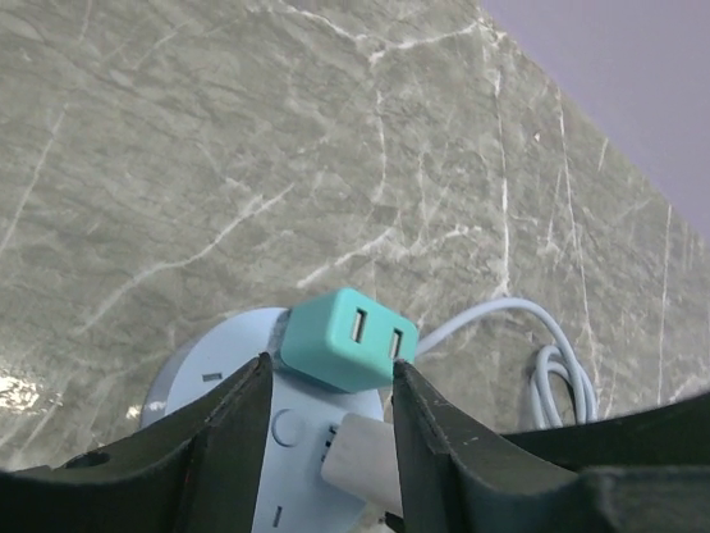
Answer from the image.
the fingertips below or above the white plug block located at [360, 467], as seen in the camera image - Above.
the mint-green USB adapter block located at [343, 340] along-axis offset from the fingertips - 0.020 m.
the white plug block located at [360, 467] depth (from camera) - 0.179 m.
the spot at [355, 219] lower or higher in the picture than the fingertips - Higher.
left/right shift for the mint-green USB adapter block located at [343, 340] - 0.003 m right.
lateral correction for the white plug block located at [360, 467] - 0.009 m right.
